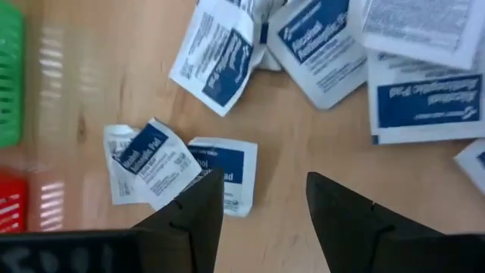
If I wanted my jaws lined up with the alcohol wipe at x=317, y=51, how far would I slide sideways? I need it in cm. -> right 2.4
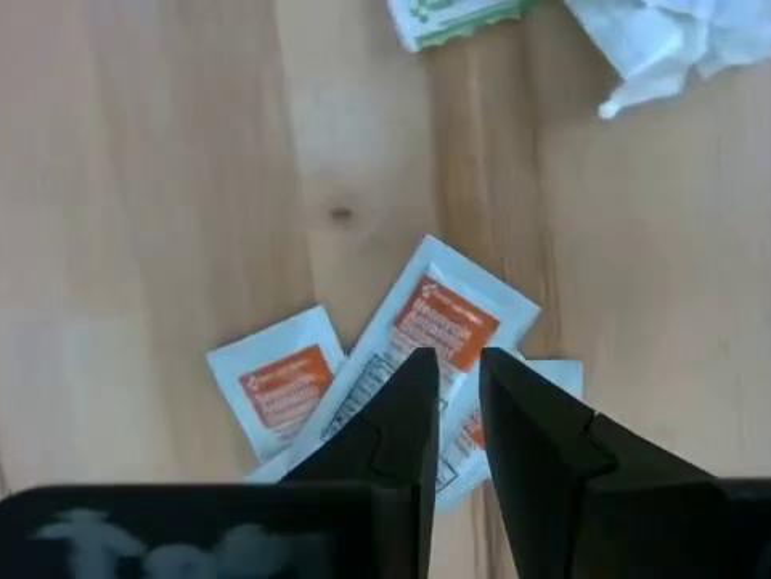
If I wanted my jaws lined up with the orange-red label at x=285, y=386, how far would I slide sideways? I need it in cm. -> left 4.4
